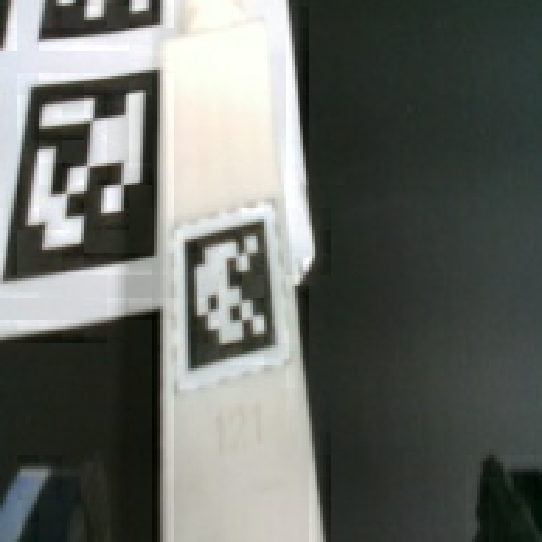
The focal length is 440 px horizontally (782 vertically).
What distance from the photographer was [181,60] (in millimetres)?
126

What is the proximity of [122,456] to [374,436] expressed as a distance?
69 millimetres

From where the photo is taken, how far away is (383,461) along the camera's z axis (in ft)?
0.392

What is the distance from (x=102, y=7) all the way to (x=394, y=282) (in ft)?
0.432

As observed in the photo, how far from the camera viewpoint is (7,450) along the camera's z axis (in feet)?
0.406

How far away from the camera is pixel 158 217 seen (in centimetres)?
14.7

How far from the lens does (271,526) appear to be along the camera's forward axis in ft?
0.271

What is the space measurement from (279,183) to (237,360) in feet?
0.098

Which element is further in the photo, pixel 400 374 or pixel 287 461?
pixel 400 374

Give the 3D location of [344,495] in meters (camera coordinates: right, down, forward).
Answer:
(0.019, 0.033, 0.117)

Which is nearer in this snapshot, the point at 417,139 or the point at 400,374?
the point at 400,374

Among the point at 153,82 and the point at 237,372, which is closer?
the point at 237,372

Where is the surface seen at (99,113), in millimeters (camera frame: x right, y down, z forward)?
(-63, -32, 163)

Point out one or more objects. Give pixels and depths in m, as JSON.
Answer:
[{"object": "black-and-white square tag", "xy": [223, 299], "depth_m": 0.099}, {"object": "marker board", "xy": [49, 130], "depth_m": 0.161}]

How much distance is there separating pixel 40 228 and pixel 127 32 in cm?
5.7

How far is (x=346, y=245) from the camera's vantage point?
142 mm

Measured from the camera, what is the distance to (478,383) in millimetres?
126

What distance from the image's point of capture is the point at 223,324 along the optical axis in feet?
0.318
